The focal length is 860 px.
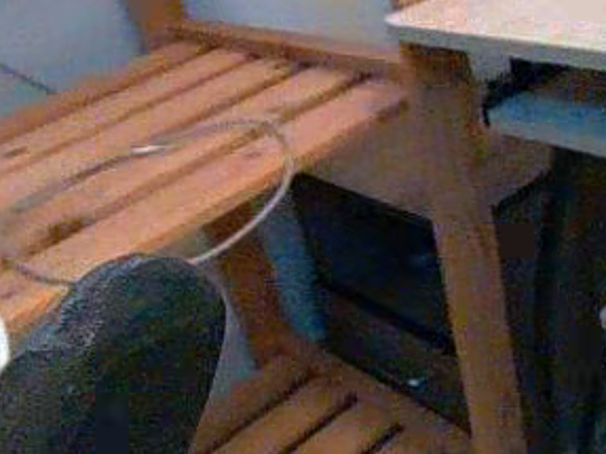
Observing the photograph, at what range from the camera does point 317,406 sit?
1111mm

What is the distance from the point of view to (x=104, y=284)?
0.089 m

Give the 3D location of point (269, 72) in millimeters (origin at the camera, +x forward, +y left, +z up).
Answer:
(825, 30, 146)

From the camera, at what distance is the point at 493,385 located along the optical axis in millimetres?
819

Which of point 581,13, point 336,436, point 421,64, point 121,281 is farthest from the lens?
point 336,436

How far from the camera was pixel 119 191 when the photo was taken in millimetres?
664

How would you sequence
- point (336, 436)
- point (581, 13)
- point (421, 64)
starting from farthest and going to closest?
1. point (336, 436)
2. point (421, 64)
3. point (581, 13)

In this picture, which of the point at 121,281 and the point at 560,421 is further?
the point at 560,421

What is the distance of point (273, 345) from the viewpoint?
1195 mm

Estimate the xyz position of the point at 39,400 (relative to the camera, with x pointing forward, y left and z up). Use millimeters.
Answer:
(71, 21, -14)

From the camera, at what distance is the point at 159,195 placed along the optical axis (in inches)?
25.08

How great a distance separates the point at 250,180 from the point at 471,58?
0.194 metres

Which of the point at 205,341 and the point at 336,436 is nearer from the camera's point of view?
the point at 205,341

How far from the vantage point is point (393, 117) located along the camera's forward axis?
0.687 meters

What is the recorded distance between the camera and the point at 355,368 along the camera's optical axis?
1115mm

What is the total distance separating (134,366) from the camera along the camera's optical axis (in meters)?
0.080

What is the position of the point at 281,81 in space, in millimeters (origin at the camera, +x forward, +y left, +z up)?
(792, 18, 132)

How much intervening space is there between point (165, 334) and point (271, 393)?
108.6 centimetres

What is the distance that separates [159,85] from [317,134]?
0.858 ft

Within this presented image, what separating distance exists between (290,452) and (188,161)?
1.706ft

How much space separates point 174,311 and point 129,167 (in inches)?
24.53

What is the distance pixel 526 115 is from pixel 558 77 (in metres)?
0.051

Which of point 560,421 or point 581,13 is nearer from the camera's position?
point 581,13
